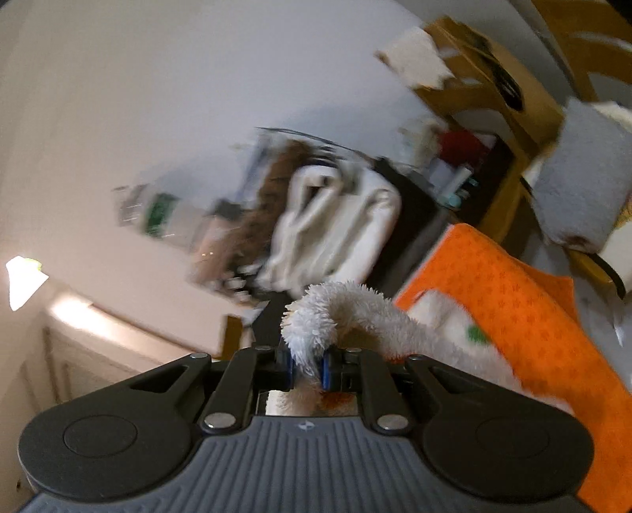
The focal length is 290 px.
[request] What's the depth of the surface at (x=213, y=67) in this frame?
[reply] 33.0 in.
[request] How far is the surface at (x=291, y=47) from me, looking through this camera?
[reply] 33.0 in.
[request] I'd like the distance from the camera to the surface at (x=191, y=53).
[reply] 31.4 in.
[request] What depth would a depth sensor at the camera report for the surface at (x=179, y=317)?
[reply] 51.8 in.
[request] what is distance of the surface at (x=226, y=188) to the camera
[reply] 41.4 in.
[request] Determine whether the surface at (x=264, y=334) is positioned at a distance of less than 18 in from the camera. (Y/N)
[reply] N.
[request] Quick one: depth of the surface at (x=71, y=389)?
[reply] 102.6 in.
